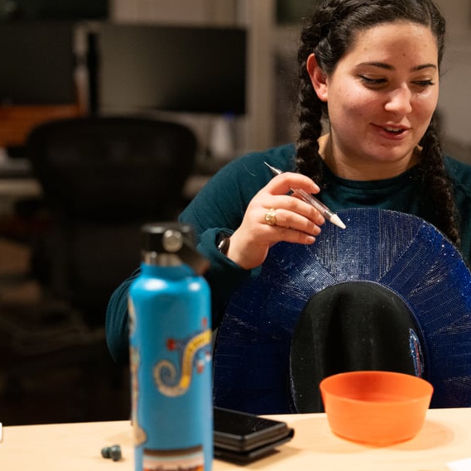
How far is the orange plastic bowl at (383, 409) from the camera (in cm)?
107.5
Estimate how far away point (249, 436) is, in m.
1.036
